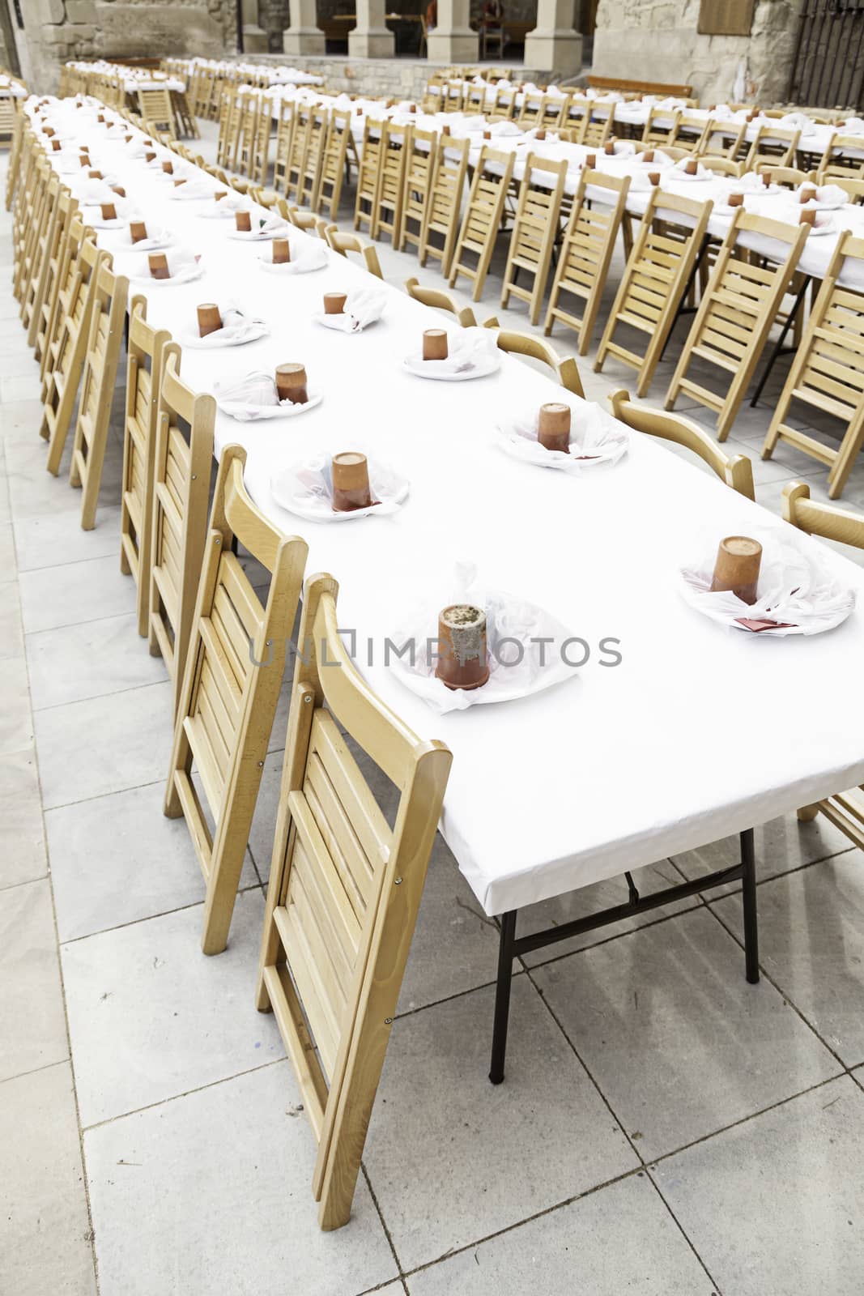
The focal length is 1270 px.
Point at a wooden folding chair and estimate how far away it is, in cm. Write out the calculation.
Position in the image: (345, 892)
Edges: (334, 581), (334, 1224)
Apparent size = 1224 − 581 = 643 px
True size ≈ 75.2 cm
Distance from the camera = focal length × true size / apparent size = 1270 × 75.2 / 643 = 148.5 cm
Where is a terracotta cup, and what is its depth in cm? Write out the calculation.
Position in the image: (461, 647)
Edges: (460, 603), (462, 687)
Apparent size = √((462 − 460)² + (687 − 603)²) = 84 px
True size ≈ 9.9 cm
Distance from the camera = focal length × true size / apparent size = 1270 × 9.9 / 84 = 149.7 cm
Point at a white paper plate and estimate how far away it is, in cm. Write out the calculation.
Position in the image: (324, 505)
Edges: (274, 496), (407, 496)
Apparent size = 407 − 274 = 133 px
True size ≈ 20.2 cm
Distance from the camera = focal length × true size / apparent size = 1270 × 20.2 / 133 = 192.9 cm
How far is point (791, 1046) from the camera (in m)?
1.770
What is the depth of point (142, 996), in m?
1.853
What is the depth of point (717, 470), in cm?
199.3
